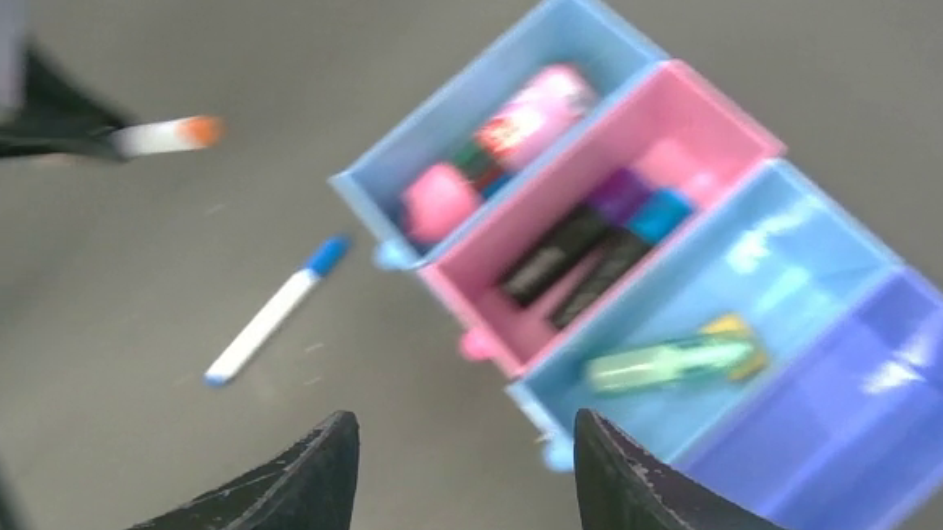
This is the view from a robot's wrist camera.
Question: How big is the sideways gap from the hand to the light blue bin @ (572, 26), and which way?
Options: right: 5.7 cm | left: 5.7 cm
Answer: right: 5.7 cm

Question: to reach the pink bin @ (681, 135) do the jaws go right?
Options: No | Yes
Answer: Yes

Question: What's the remaining forward stroke to the pink bin @ (681, 135)?
Options: 13.6 cm | 24.4 cm | 7.5 cm
Answer: 24.4 cm

Question: Approach-axis distance from fingertips to the light blue bin @ (572, 26), please.
Options: 28.7 cm | 19.9 cm
Answer: 28.7 cm

